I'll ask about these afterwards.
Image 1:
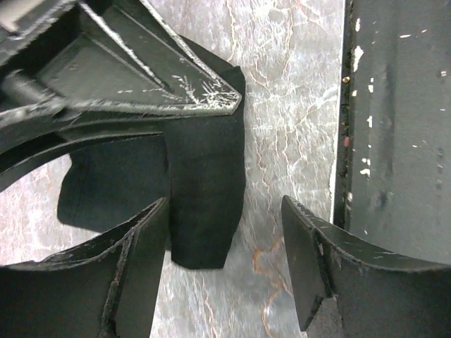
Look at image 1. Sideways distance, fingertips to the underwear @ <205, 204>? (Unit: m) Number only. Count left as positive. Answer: +0.011
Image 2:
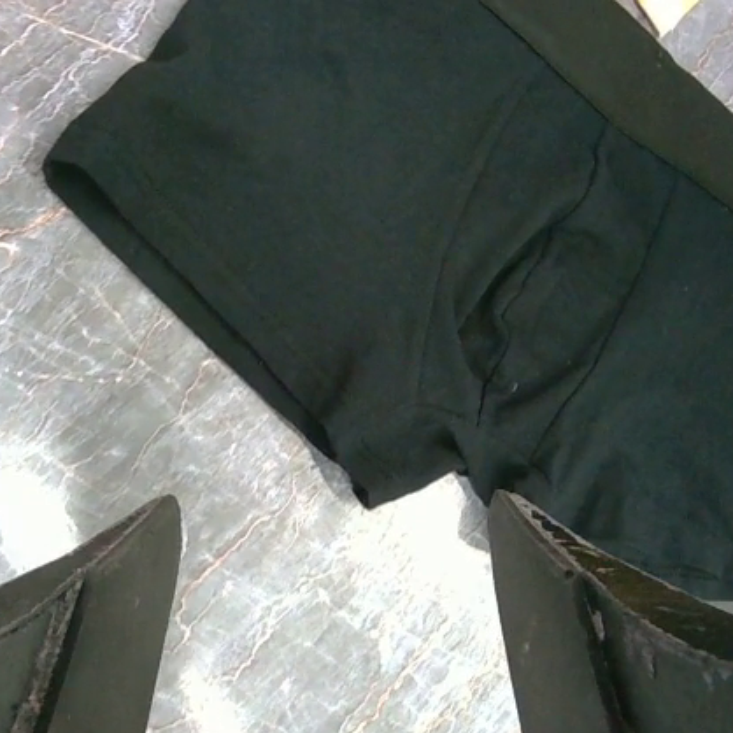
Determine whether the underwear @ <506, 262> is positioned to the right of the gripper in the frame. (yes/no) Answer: yes
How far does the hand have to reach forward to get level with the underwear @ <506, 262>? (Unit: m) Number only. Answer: 0.152
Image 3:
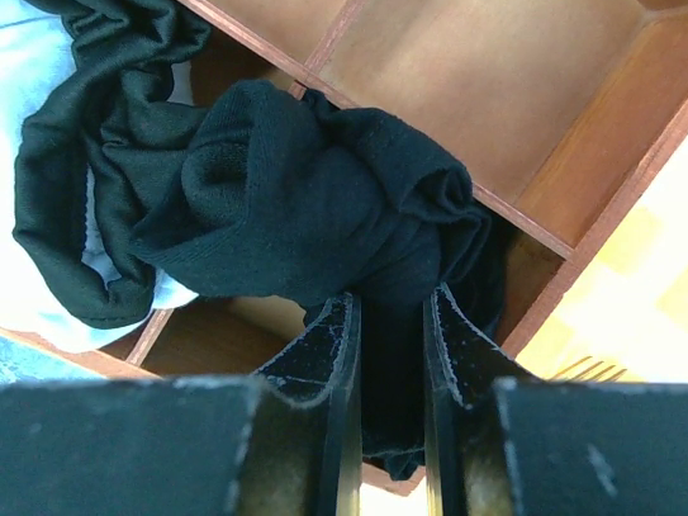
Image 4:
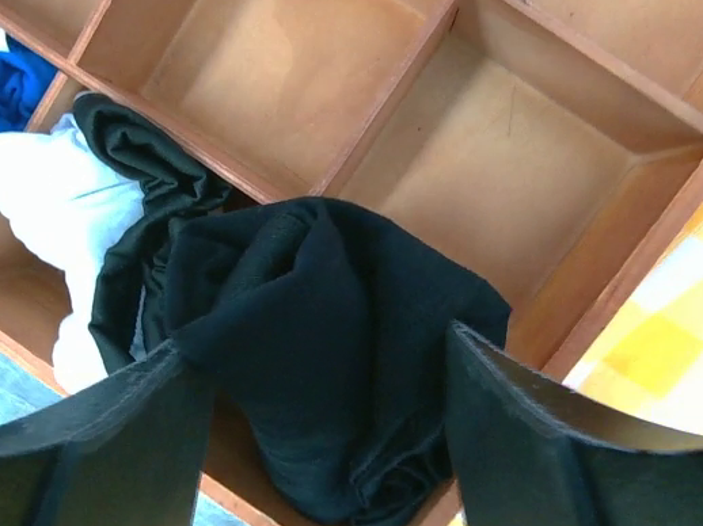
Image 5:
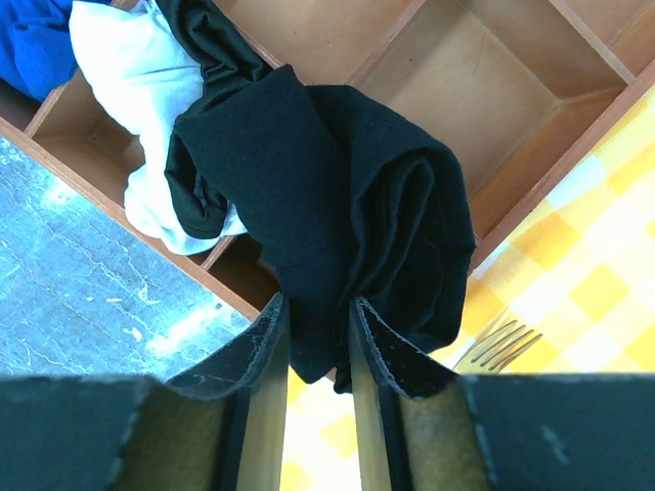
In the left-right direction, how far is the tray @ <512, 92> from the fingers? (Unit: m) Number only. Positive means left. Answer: -0.095
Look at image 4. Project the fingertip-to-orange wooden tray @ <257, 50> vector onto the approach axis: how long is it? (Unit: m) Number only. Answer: 0.103
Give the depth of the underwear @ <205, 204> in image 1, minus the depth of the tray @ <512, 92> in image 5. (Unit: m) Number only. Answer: -0.045
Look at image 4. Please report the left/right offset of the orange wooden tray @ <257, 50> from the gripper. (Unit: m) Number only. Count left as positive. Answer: +0.026
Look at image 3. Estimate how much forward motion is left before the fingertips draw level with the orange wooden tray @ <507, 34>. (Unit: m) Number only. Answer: 0.065
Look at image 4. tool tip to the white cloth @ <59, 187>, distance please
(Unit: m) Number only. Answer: 0.090
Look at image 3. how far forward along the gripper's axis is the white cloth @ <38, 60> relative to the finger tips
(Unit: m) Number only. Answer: 0.012
